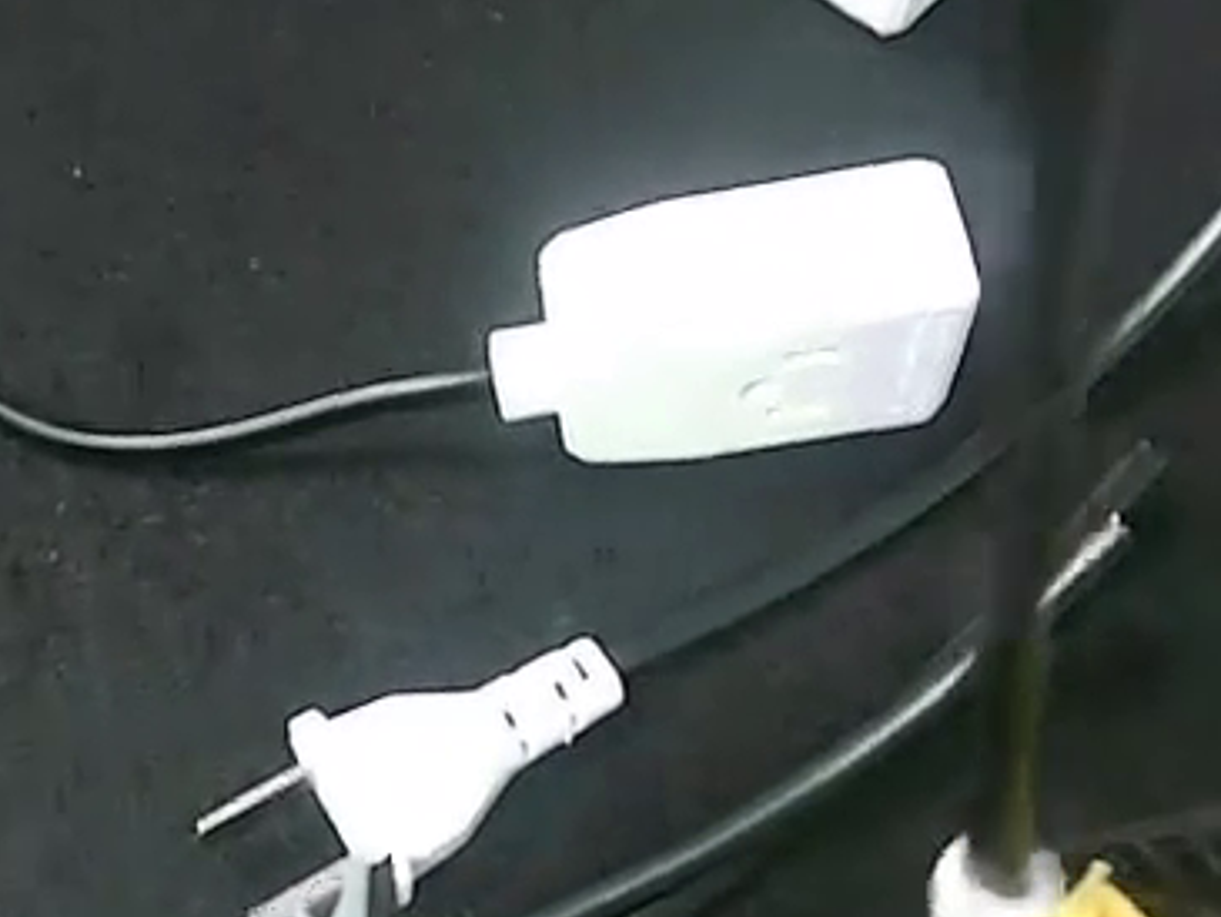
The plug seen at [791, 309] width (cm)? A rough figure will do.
about 3 cm

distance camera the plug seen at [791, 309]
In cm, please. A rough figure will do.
about 17 cm

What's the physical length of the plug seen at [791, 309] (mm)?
about 56 mm

